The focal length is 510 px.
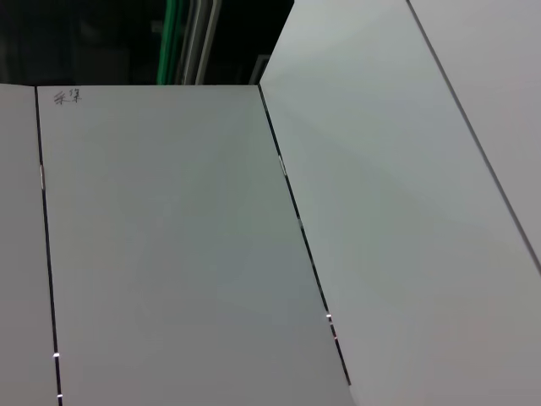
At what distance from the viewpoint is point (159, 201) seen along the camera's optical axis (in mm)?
819

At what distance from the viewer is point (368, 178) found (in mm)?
683

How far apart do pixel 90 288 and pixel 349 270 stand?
1.210 feet

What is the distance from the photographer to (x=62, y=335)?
69.7 centimetres

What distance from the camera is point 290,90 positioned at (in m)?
0.88

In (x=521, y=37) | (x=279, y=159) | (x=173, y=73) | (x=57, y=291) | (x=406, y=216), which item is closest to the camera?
(x=521, y=37)

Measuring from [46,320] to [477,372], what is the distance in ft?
1.79

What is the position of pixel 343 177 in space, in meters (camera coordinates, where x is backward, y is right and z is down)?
(-0.736, 0.097, -0.039)

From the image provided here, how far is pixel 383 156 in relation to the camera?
652mm

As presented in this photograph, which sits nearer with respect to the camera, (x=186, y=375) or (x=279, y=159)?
(x=186, y=375)

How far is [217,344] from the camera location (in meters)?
0.73

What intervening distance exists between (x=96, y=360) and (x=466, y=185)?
0.52m

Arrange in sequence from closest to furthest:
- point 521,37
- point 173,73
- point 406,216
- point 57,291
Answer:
point 521,37
point 406,216
point 57,291
point 173,73

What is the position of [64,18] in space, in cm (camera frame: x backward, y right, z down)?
(-249.2, -101.9, -89.8)

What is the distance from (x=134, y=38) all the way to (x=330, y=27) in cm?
217.6

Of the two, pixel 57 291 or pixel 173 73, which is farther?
pixel 173 73

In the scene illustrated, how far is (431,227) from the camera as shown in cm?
57.9

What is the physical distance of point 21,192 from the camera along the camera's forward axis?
30.50 inches

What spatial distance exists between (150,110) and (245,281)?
1.168ft

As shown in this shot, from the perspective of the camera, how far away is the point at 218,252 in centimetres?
79.8

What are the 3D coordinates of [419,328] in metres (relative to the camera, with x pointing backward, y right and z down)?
(-0.605, 0.169, 0.146)

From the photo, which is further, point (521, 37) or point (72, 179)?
point (72, 179)

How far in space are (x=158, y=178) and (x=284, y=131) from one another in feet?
0.77
